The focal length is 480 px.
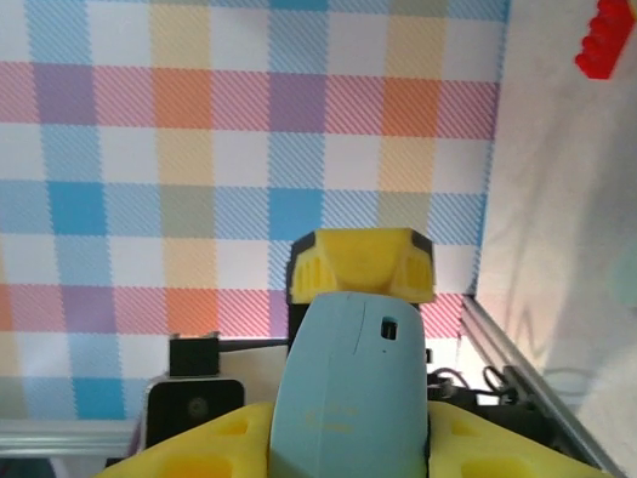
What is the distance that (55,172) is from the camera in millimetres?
766

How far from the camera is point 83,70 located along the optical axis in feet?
2.390

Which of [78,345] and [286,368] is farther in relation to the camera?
[78,345]

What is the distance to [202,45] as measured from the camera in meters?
0.719

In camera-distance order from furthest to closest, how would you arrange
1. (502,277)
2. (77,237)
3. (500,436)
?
(77,237) → (502,277) → (500,436)

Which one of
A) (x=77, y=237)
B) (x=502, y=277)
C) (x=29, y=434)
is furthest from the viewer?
(x=29, y=434)

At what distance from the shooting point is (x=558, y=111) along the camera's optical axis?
1.669 ft

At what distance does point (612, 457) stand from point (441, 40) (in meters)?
0.589

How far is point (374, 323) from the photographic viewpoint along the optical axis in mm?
96

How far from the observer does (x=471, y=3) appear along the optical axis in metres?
0.703

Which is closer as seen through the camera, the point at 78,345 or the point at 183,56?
the point at 183,56

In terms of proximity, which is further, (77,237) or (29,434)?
(29,434)

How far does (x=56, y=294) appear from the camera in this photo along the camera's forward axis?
2.679 feet

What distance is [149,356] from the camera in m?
0.843

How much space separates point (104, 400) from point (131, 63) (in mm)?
583

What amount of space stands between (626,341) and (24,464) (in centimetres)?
373.8

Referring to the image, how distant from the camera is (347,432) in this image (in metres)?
0.078

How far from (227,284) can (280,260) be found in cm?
10.0

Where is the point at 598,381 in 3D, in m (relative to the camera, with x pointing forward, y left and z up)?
(0.417, -0.255, -0.130)

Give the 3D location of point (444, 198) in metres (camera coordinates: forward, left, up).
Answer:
(0.774, -0.207, 0.066)

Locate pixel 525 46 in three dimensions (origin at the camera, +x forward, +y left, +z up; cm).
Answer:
(59.6, -26.3, 24.4)

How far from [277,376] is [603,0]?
1.337 feet

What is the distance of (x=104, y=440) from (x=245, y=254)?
43.4cm
